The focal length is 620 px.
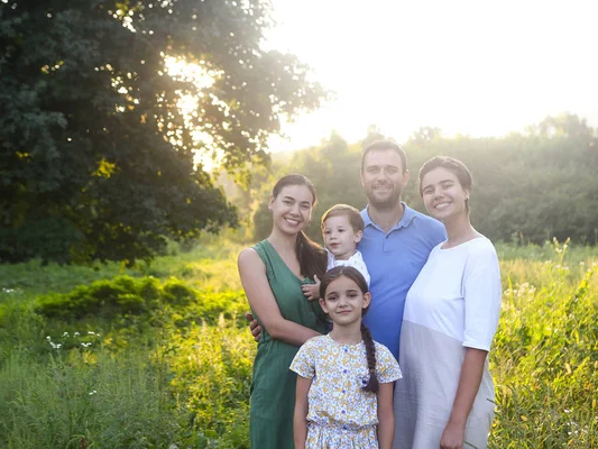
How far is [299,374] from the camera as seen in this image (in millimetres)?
2921

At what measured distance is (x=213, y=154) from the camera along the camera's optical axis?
1229cm

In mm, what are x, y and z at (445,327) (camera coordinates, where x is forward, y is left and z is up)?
(2780, -652, -456)

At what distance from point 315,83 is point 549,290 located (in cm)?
582

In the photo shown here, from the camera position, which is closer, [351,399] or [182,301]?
[351,399]

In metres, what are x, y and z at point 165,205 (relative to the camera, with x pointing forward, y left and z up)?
(10.90, 2.35, 0.33)

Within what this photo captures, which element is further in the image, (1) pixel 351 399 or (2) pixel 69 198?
(2) pixel 69 198

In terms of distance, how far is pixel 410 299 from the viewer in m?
2.97

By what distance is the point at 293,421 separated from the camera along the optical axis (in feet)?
10.3

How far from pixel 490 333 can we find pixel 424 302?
1.06ft

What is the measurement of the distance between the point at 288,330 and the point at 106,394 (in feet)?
7.01

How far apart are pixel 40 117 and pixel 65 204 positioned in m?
2.66

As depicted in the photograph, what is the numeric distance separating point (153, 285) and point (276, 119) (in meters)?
4.41

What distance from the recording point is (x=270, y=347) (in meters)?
3.25

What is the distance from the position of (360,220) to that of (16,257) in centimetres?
2419

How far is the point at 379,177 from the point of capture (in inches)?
132

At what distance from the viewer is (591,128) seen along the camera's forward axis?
47.3 meters

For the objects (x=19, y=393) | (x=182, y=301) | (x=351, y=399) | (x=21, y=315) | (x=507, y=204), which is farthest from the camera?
(x=507, y=204)

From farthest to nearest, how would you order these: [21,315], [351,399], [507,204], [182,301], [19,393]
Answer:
[507,204]
[182,301]
[21,315]
[19,393]
[351,399]

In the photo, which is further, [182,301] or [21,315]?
[182,301]

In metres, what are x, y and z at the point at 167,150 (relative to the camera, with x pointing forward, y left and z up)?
(10.81, 2.29, 1.28)

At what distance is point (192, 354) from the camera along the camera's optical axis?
7.47 meters

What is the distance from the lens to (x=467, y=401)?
105 inches
